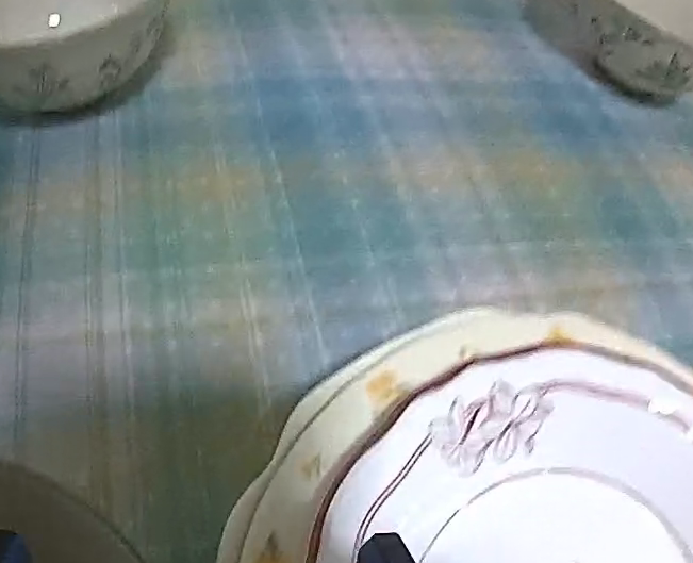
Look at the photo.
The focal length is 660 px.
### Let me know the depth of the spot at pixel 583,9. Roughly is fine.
approximately 37 centimeters

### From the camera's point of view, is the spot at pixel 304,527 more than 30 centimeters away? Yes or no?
no

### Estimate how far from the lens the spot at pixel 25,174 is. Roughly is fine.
approximately 28 centimeters

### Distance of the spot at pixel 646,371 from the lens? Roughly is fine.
approximately 20 centimeters

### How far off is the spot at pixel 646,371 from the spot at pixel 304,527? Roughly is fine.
approximately 12 centimeters

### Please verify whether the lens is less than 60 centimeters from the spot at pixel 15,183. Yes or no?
yes

